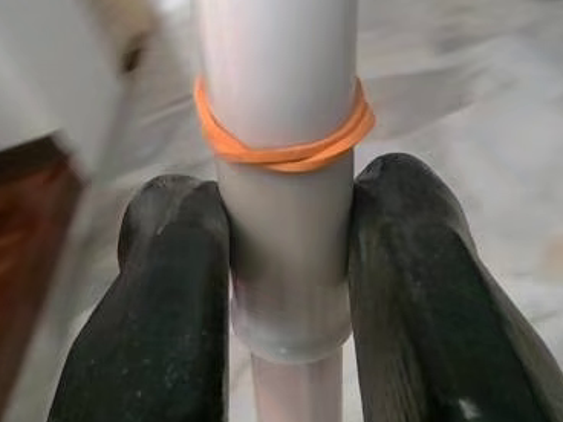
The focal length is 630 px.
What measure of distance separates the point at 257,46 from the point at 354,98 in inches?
0.73

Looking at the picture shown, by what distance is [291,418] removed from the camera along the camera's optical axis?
0.415 ft

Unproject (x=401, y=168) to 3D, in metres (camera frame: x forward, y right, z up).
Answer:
(0.098, 0.019, 0.007)

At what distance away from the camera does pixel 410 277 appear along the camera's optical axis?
2.59 inches

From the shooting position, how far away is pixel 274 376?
12.0cm

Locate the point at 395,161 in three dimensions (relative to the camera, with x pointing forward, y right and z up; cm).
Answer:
(10.6, 1.9, 0.8)

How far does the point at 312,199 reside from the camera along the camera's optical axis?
3.25 inches

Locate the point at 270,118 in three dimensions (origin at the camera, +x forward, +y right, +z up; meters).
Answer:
(0.077, -0.001, 0.011)

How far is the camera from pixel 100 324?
2.54 inches

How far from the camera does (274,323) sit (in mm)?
106

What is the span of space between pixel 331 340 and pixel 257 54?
5.6 centimetres

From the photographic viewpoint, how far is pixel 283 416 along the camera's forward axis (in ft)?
0.421

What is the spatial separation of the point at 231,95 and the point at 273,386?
6.7 cm

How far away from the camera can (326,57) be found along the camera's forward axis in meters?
0.073

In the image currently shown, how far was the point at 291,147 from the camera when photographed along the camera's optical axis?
78 millimetres
